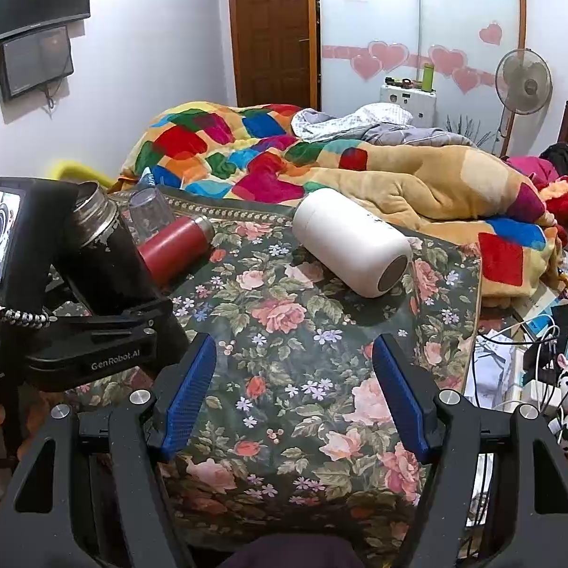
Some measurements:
[request] Would a person facing the camera see the white cup to the left of the black steel flask @ (112, 257)?
[A] no
[B] yes
[reply] [B]
[request] Would moving the red flask @ (173, 250) leftward in the camera view bring it horizontally closer to the white cup?
[A] yes
[B] no
[reply] [B]
[request] Which would a tape measure from the camera show a bigger reading for, the black steel flask @ (112, 257) or the white cup?
[A] the black steel flask
[B] the white cup
[reply] [B]
[request] Relative to the red flask @ (173, 250), is the camera's pointing error a rightward one?
[A] yes
[B] no
[reply] [A]
